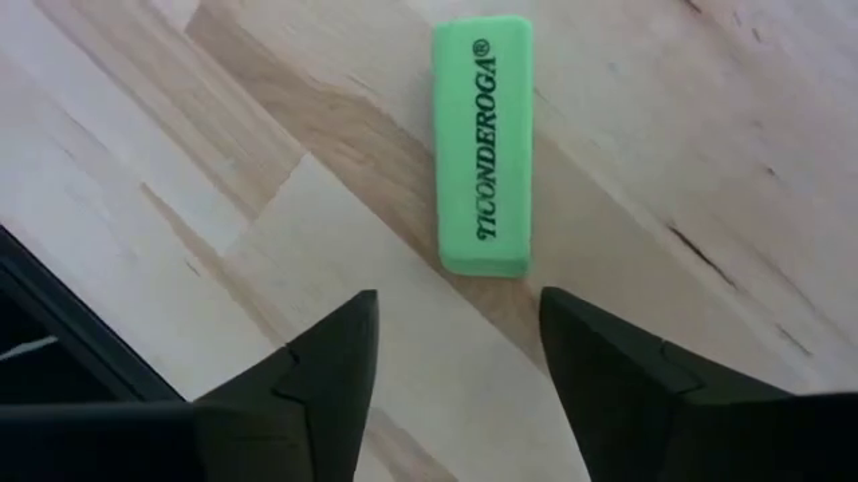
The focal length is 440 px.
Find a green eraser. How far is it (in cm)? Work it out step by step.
Pixel: (484, 46)
Opposite edges: (436, 146), (531, 146)
Size in the image = 531 - 436 = 95 px
Physical size ≈ 2.0 cm
Distance from the camera = focal length · physical size / size in the image = 440 · 2.0 / 95 = 9.3 cm
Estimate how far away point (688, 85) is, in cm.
9.1
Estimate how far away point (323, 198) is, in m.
0.117
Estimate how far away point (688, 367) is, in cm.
6.8
